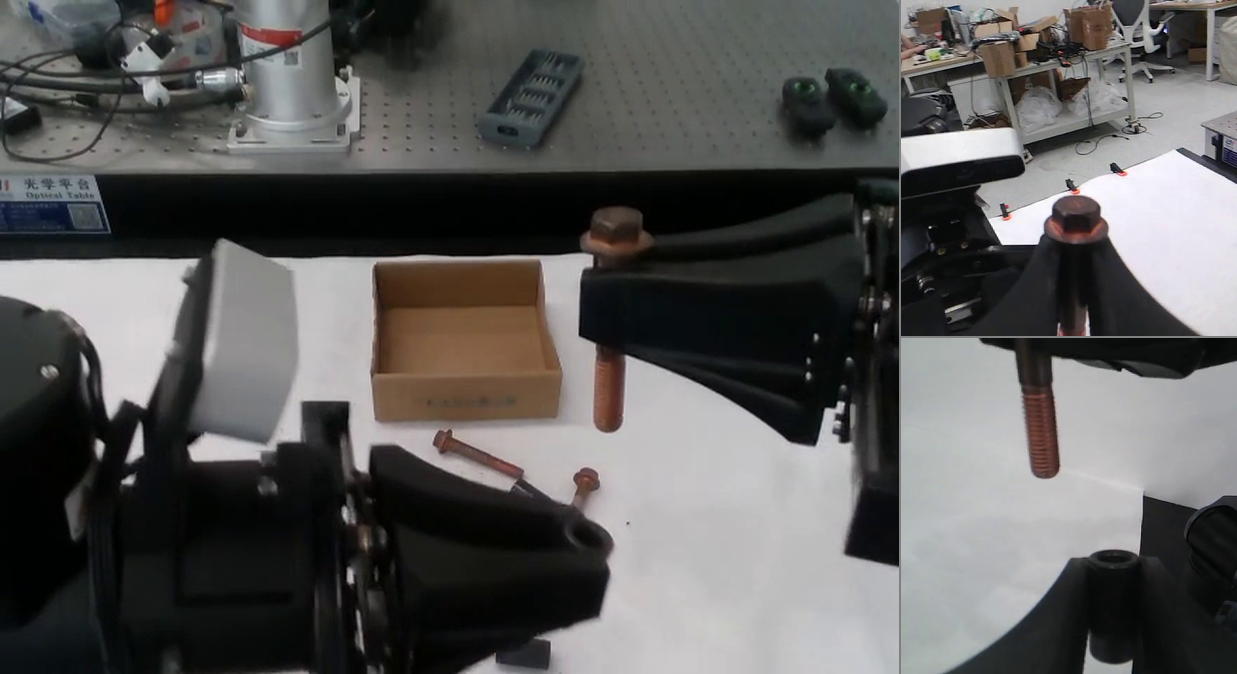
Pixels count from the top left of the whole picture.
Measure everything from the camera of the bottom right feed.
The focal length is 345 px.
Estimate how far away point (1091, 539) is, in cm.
57.3
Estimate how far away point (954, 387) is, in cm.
70.6
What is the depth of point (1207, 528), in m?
0.416
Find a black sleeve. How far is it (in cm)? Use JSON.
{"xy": [1112, 611], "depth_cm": 10.3}
